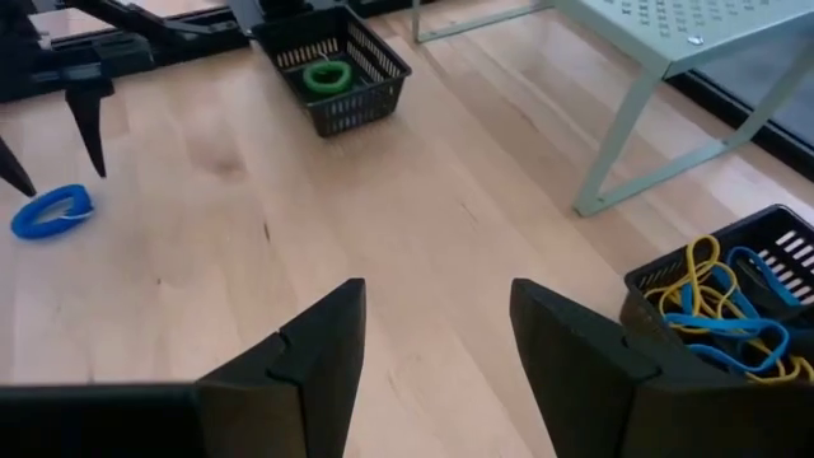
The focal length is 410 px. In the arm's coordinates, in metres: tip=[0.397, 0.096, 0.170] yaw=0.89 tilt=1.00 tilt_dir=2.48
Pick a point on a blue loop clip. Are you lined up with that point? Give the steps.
Blue loop clip: at (29, 229)
Going straight down, the gripper lands at: (426, 434)
Gap right in the image: about -0.323 m
Gap up in the image: about 0.146 m
Image right, in the arm's axes = (cos(yaw), sin(yaw)) = (cos(0.89), sin(0.89)) = (0.629, 0.777)
Image up, in the arm's axes = (-sin(yaw), cos(yaw)) = (-0.777, 0.629)
Move = gap right * image right + gap up * image up = -0.323 * (0.629, 0.777) + 0.146 * (-0.777, 0.629) = (-0.317, -0.159) m
Goal = tip + move = (0.397, 0.096) + (-0.317, -0.159) = (0.080, -0.063) m
Length of the move = sqrt((-0.317)^2 + (-0.159)^2) = 0.355 m
Lined up (within 0.02 m)? 0.355 >= 0.02, so no
